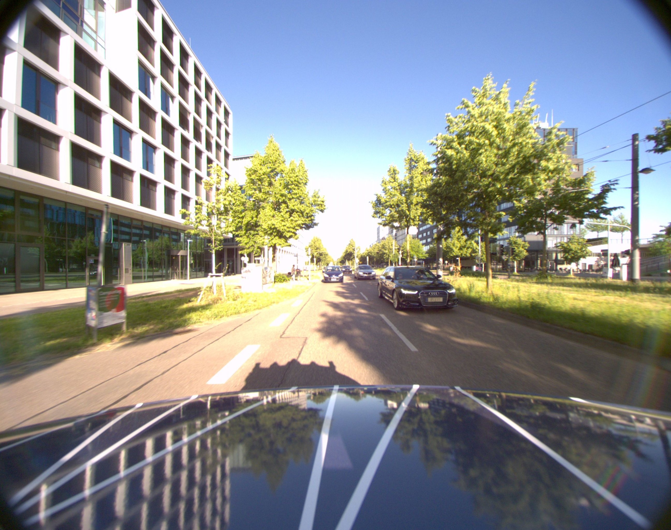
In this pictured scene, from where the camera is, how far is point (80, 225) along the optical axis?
17977mm

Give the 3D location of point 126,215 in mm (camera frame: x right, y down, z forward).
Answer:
(-18814, -4696, 21125)

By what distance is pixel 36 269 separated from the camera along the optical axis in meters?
15.4

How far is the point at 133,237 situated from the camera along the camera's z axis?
22706mm

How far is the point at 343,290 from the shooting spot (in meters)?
14.9

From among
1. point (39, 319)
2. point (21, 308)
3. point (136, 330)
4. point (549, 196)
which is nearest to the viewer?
point (136, 330)

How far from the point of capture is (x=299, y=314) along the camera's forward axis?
26.6 ft

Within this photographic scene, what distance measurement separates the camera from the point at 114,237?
69.5ft

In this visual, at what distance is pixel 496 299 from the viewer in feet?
24.3

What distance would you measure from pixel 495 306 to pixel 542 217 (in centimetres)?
1831

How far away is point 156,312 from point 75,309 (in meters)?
5.72

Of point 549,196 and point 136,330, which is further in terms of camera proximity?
point 549,196

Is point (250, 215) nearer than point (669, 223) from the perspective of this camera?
Yes

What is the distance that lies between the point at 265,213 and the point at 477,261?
146 feet

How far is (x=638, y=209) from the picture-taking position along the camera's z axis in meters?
13.2

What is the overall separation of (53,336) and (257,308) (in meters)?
5.12

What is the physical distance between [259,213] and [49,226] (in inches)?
542

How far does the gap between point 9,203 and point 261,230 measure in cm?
1449

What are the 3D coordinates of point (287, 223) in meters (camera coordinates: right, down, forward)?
(-3.42, -3.07, 16.38)

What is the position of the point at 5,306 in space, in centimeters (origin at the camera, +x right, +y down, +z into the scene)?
(-1497, 177, 1065)

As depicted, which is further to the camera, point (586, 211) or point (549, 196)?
point (549, 196)

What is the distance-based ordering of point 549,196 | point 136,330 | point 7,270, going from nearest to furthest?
point 136,330 < point 7,270 < point 549,196

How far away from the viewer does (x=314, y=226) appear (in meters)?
22.2
